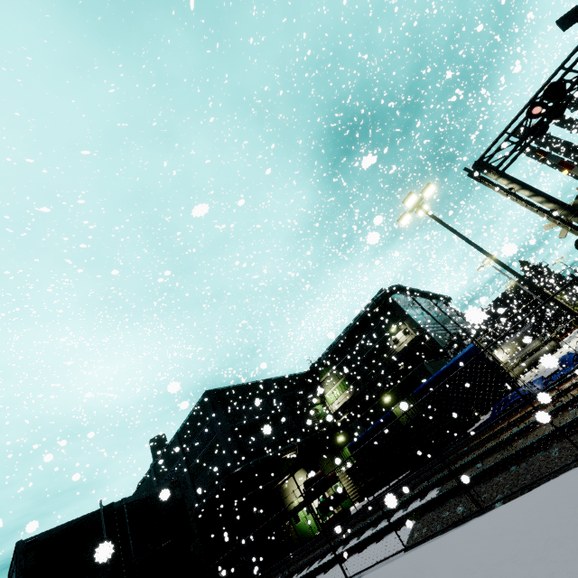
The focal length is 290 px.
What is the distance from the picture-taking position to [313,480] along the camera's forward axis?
19.3 metres

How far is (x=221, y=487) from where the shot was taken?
24000 millimetres

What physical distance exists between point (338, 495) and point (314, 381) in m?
21.8

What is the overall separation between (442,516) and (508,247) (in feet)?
21.0

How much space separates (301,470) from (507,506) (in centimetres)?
2759

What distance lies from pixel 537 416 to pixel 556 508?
1.23 meters

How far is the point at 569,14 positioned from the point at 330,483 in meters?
22.2

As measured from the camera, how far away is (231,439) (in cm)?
2689

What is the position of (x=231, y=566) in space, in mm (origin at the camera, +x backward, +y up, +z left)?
(-19953, -19174, 3959)

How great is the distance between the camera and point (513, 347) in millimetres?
35781

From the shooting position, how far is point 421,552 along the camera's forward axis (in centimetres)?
584

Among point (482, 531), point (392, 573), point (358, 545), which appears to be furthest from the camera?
point (358, 545)

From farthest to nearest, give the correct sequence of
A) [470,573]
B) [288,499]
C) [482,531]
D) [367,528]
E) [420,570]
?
[288,499]
[367,528]
[420,570]
[482,531]
[470,573]

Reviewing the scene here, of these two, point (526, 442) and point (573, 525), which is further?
point (526, 442)

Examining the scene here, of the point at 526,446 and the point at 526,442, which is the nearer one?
the point at 526,446

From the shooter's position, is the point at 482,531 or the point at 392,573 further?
the point at 392,573

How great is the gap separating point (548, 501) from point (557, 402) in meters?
6.10

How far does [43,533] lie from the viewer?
481 centimetres

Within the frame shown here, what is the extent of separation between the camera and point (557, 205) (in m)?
11.8

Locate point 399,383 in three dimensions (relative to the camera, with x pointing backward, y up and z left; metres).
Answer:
(-24.12, -7.88, -9.24)

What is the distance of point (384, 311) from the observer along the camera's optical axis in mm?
34062

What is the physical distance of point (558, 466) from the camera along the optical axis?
5051 mm

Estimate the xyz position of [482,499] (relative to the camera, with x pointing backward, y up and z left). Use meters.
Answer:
(-5.86, -4.28, -3.93)
